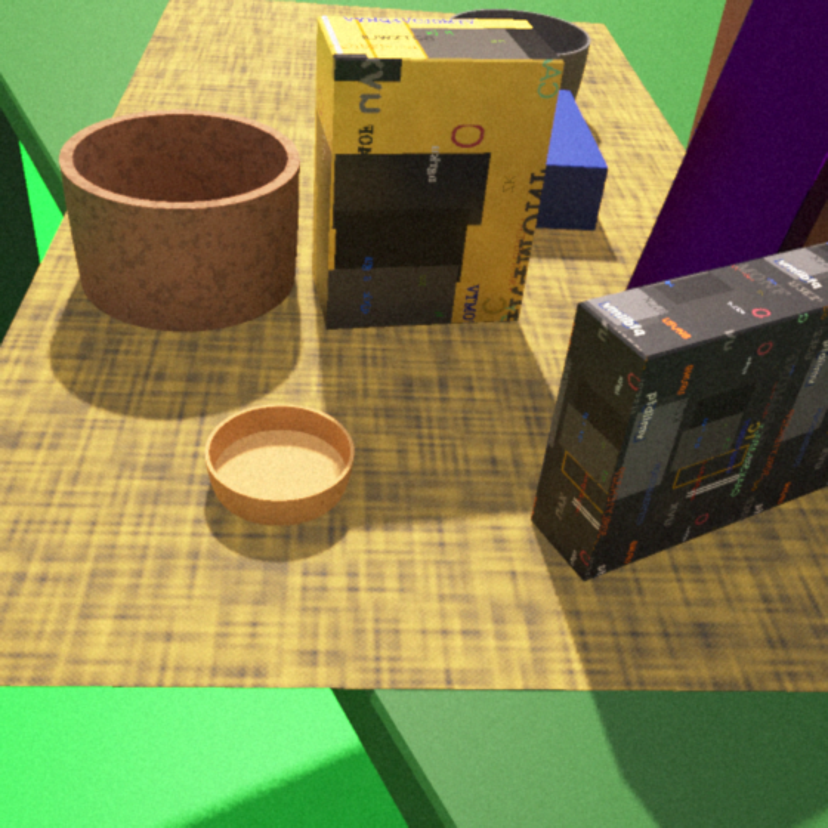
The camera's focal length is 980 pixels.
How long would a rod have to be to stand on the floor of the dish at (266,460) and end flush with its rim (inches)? 0.4
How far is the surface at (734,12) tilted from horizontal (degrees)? 90
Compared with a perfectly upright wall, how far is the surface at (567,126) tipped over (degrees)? 90
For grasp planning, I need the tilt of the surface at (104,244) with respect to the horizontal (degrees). 89
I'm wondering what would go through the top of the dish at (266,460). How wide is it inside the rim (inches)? 1.9
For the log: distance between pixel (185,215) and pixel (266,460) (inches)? 4.1
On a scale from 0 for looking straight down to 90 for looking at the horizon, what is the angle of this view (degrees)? 52
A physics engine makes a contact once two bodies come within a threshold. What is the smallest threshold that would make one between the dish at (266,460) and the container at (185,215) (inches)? 2.8
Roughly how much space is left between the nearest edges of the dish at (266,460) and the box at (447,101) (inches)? 2.8
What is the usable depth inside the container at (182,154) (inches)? 2.1
